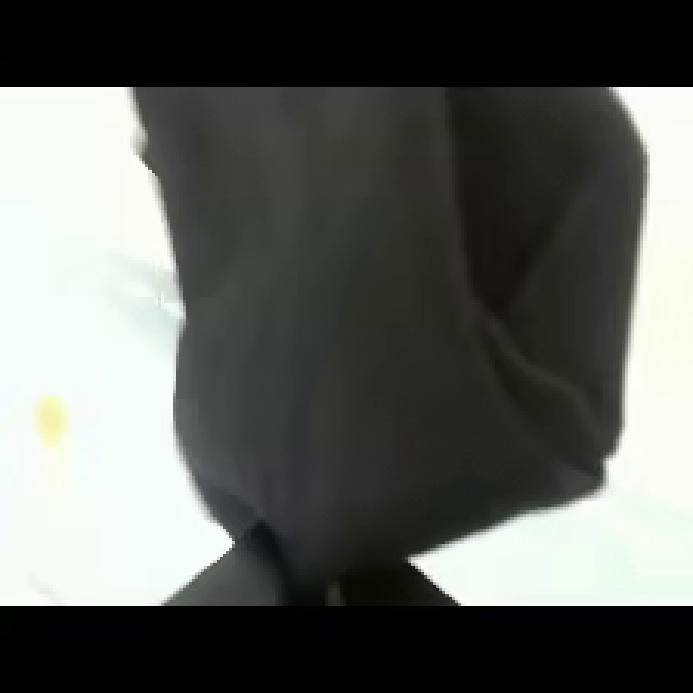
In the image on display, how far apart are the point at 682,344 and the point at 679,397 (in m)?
0.022

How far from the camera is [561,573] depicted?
1.086 ft

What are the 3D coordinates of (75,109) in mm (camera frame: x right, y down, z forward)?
(-144, -177, 456)

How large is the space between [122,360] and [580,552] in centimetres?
30.1

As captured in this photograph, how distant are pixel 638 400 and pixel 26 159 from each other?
1.364ft

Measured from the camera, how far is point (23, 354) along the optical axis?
525 mm

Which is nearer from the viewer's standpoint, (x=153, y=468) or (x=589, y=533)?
(x=589, y=533)

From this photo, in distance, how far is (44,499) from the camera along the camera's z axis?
1.740ft

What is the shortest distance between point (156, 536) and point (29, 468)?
131 mm

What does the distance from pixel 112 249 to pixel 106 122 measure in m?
0.078

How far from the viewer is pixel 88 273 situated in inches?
18.81

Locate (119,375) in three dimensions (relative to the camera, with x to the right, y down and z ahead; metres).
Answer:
(-0.122, -0.006, 0.474)

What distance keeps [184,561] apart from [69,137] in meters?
0.286

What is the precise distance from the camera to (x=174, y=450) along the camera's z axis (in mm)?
454

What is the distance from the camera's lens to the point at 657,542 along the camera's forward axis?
0.308 m

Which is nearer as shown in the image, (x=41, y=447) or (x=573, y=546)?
(x=573, y=546)

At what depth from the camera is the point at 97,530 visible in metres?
0.504

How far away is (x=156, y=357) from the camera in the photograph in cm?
45.4

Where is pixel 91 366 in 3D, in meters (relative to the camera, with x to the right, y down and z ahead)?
(-0.144, -0.013, 0.488)

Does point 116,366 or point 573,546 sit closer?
point 573,546

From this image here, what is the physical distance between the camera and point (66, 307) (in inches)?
19.45
